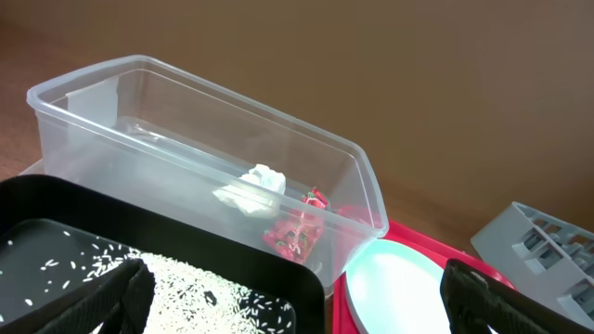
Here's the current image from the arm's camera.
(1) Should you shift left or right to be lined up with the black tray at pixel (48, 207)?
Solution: Left
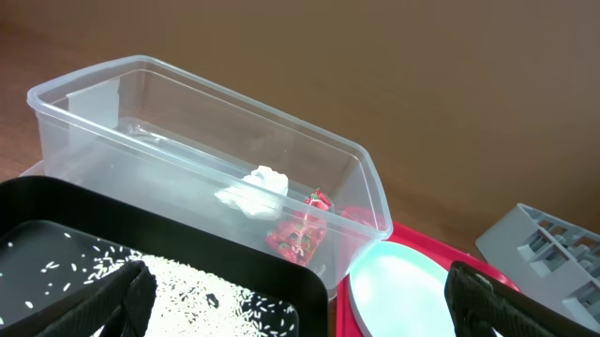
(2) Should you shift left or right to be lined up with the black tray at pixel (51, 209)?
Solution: Left
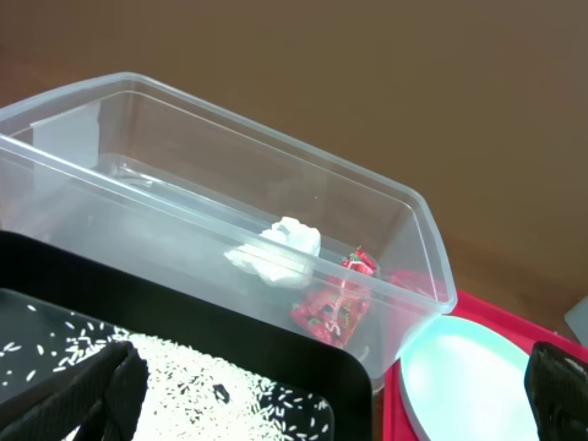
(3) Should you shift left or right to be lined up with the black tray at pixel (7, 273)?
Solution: Left
